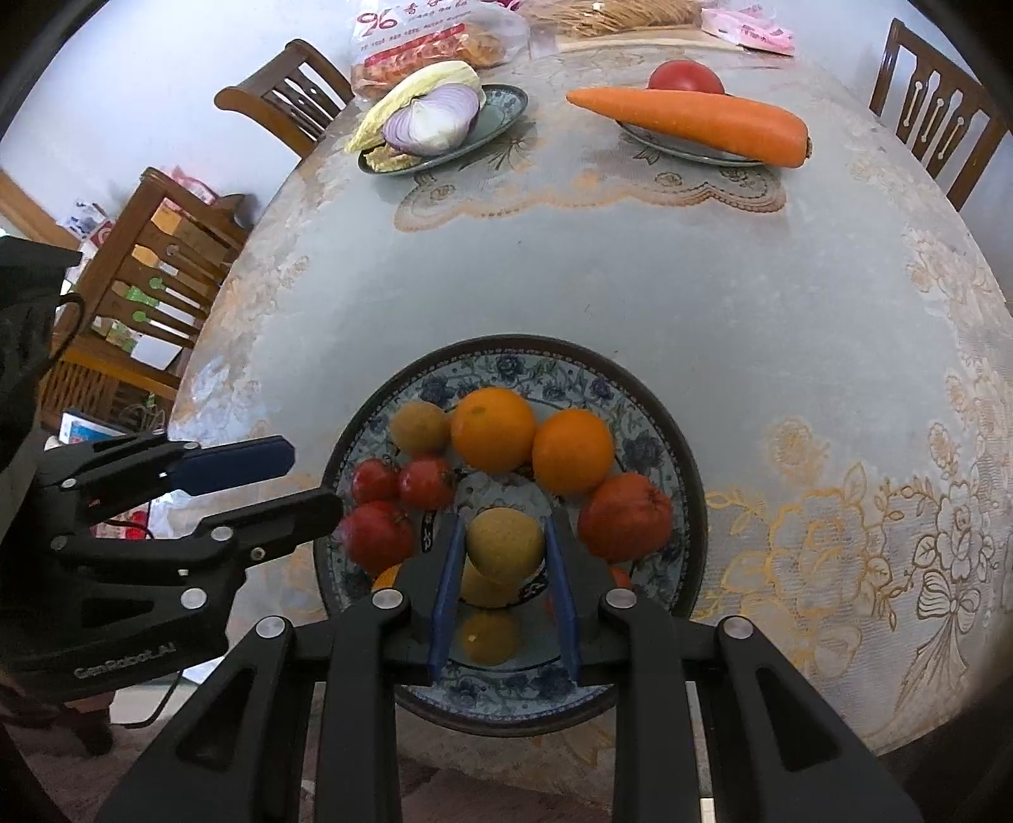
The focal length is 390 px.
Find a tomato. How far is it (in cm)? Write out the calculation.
Location: (427, 481)
Edge pixels: (399, 483), (455, 483)
Size in the image = 455 − 399 = 56 px
Physical size ≈ 2.5 cm
Depth = focal length × physical size / size in the image = 390 × 2.5 / 56 = 17.4 cm
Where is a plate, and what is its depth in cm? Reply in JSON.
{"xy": [525, 696], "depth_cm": 13.1}
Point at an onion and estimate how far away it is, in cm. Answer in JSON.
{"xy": [434, 124], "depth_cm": 24.8}
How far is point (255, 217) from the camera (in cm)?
130.9
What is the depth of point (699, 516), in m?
0.129
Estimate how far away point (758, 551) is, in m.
0.136
